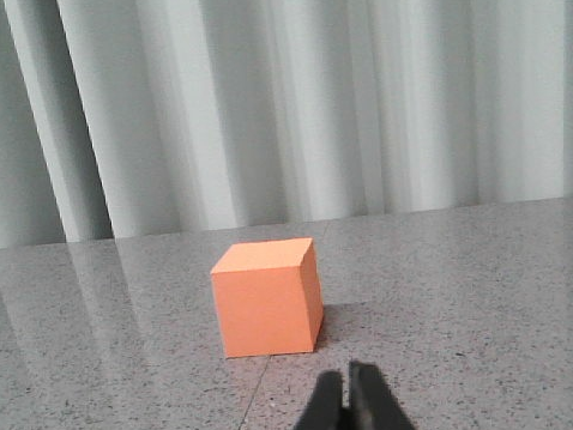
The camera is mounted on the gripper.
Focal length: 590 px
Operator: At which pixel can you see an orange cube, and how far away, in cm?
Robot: <265, 298>, 38.5 centimeters
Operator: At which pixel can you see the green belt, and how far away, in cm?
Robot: green belt not visible
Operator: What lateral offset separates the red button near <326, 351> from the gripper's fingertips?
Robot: not in view
